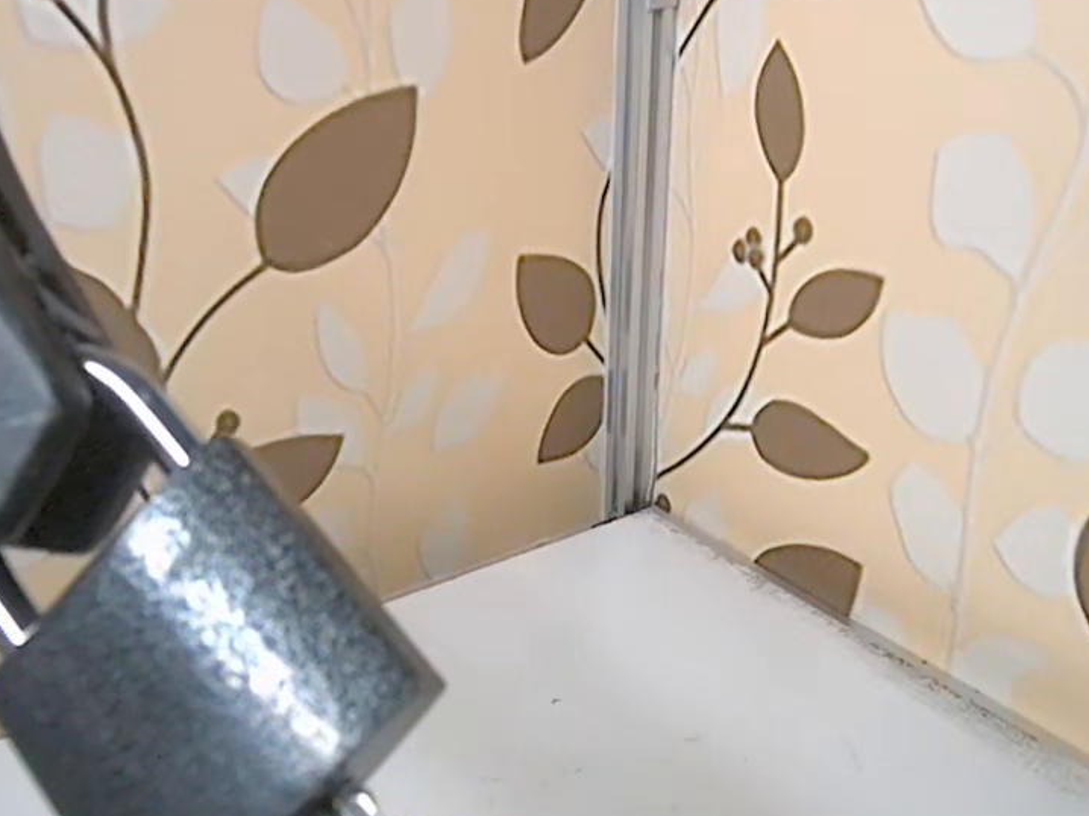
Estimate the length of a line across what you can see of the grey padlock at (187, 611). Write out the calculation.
Physical size ~ 3.1 cm
Endpoints: (24, 764), (296, 511)
Size in pixels = sqrt((296 - 24)**2 + (764 - 511)**2) = 371 px
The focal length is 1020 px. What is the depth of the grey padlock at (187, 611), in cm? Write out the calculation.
Depth = focal length * physical size / size in pixels = 1020 * 3.1 / 371 = 8.5 cm
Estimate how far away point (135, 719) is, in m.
0.084
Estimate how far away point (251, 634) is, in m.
0.083
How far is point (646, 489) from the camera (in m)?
0.926
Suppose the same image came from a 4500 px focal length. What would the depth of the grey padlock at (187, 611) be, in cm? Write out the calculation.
Depth = focal length * physical size / size in pixels = 4500 * 3.1 / 371 = 37.6 cm
